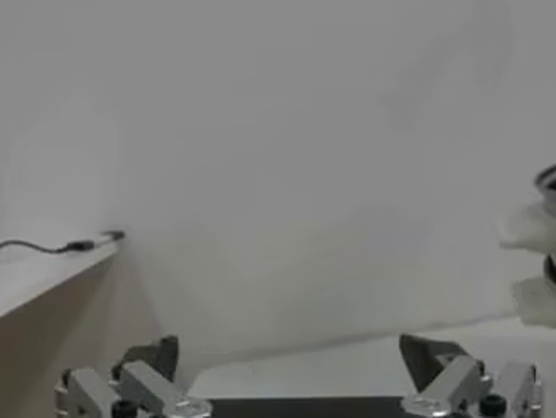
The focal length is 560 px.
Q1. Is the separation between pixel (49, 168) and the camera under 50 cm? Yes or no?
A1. No

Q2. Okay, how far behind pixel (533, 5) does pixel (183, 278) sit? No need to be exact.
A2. About 12 cm further away.

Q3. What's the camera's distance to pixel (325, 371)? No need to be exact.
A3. Depth: 70 cm.

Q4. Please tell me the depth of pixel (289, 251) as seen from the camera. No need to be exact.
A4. Its depth is about 77 cm.

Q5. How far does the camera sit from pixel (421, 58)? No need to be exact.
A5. That's 71 cm.

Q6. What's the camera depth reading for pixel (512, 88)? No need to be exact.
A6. Approximately 70 cm.

